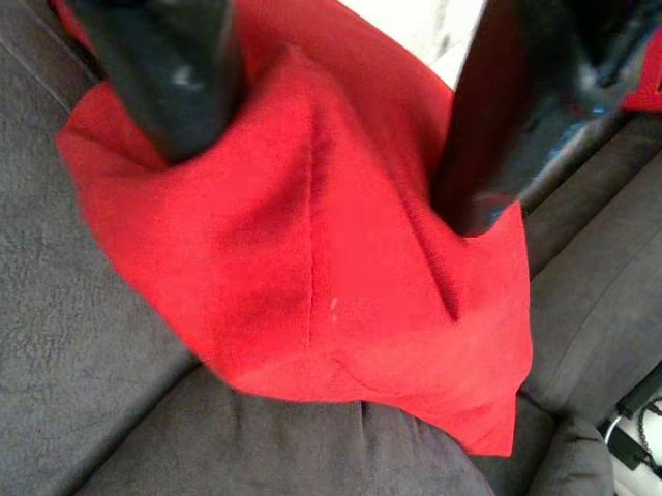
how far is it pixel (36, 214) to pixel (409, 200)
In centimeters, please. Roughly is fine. 13 centimeters
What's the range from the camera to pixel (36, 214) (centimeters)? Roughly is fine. 14 centimeters
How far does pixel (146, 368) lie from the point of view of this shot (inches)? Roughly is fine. 7 inches
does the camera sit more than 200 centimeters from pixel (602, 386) no
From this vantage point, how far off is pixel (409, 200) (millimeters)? 87 millimeters
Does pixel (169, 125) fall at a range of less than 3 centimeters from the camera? no
